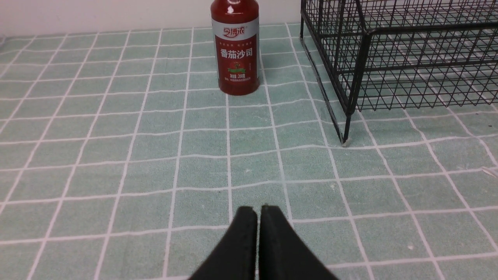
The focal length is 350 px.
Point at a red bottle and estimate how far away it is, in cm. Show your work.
Position in the image: (234, 50)
Edge pixels: (215, 48), (259, 47)
Apparent size = √((259 − 215)² + (48 − 47)²) = 44 px
Physical size ≈ 4.7 cm
Depth = focal length × physical size / apparent size = 350 × 4.7 / 44 = 37.4 cm
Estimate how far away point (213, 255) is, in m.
0.084
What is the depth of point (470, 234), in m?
0.266
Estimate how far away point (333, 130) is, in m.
0.358
